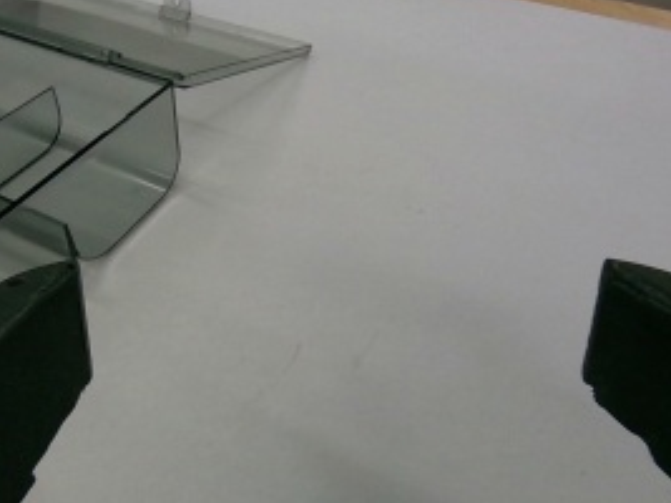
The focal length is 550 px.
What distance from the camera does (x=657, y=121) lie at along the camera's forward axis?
0.278 metres

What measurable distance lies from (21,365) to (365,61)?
262mm

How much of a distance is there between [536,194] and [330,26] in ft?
0.550

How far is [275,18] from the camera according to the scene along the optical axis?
0.325 meters

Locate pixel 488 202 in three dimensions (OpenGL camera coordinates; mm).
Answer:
(61, 20, -225)

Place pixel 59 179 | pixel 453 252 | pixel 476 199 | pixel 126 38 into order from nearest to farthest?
pixel 59 179
pixel 453 252
pixel 476 199
pixel 126 38

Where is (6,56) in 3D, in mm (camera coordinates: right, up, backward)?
(-135, 80, -210)

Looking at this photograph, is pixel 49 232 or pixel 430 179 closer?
pixel 49 232

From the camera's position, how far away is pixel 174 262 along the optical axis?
186 mm

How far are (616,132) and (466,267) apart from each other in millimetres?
128

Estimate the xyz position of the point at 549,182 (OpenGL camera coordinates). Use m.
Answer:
(0.089, 0.029, -0.237)

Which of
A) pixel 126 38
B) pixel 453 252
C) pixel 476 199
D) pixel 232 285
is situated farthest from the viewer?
pixel 126 38

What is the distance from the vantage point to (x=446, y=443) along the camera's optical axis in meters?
0.152

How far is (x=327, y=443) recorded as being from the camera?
0.148 meters

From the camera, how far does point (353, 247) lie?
0.655 ft

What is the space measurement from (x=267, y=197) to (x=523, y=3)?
0.258 metres

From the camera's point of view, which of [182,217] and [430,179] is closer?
[182,217]

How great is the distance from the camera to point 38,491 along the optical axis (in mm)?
131

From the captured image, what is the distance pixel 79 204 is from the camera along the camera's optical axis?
0.161 m

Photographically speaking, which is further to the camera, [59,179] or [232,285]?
[232,285]

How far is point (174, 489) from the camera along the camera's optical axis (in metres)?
0.135

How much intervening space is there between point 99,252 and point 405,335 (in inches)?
4.25

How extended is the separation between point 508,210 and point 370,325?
0.274ft
